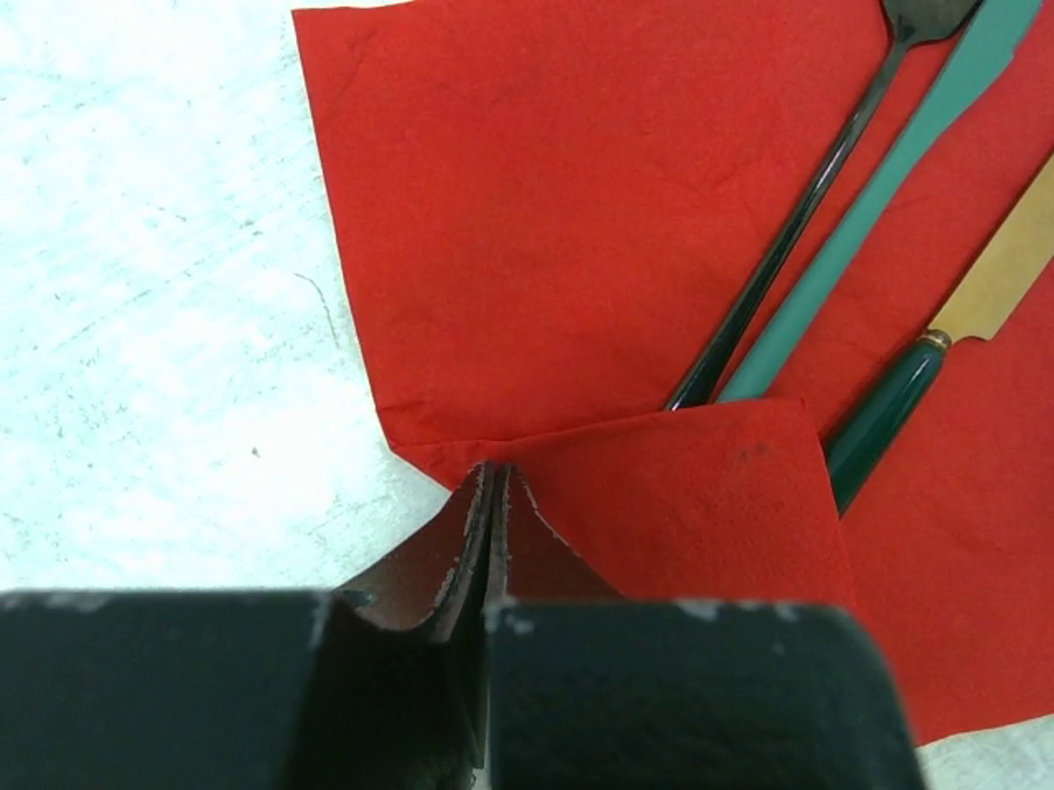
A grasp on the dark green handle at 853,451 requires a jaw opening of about 0.011m.
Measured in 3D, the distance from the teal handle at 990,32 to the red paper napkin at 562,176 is 0.114m.
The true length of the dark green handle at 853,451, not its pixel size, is 0.045m.
